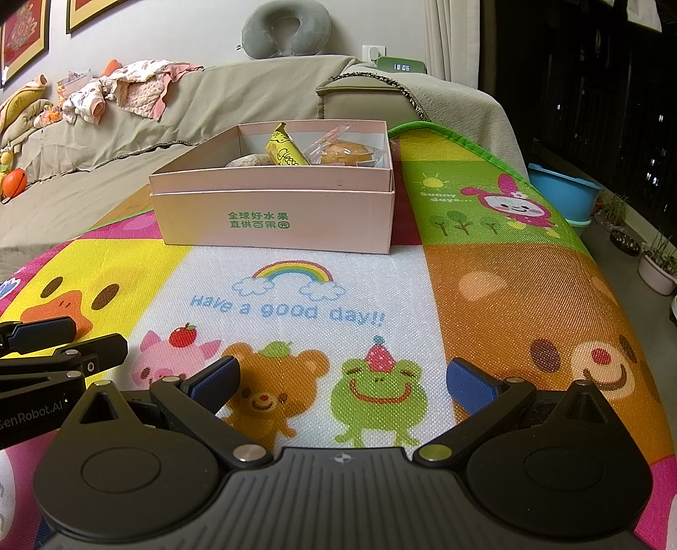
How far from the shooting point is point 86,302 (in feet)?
0.58

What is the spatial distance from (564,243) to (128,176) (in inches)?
32.36

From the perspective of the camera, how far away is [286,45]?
0.71 m

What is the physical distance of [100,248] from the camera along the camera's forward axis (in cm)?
23.2

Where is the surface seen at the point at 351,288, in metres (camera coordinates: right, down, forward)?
(0.003, 0.001, 0.195)

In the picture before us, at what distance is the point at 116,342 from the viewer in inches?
4.70

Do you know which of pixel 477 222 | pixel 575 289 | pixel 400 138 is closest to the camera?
pixel 575 289

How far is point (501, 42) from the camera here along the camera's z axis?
0.62 m

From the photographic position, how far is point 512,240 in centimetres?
23.4

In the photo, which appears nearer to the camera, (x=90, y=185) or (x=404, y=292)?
(x=404, y=292)

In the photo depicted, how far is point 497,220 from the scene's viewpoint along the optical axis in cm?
26.0

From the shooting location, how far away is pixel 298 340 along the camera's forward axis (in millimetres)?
164

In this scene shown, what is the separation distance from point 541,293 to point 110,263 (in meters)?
0.34

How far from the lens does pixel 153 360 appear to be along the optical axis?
14.7 cm

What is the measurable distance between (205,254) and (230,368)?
0.15m

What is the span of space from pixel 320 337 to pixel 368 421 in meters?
0.05

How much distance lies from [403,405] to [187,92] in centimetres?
97.5

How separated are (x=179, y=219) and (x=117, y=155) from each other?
880 millimetres

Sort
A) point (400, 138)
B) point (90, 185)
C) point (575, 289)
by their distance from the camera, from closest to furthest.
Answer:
point (575, 289) < point (400, 138) < point (90, 185)

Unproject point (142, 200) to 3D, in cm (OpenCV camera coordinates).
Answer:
(-26.0, -10.9, 32.5)

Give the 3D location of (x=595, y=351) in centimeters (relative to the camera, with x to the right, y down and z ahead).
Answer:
(14.8, 3.9, 14.0)

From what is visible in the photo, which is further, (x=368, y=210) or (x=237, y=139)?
(x=237, y=139)
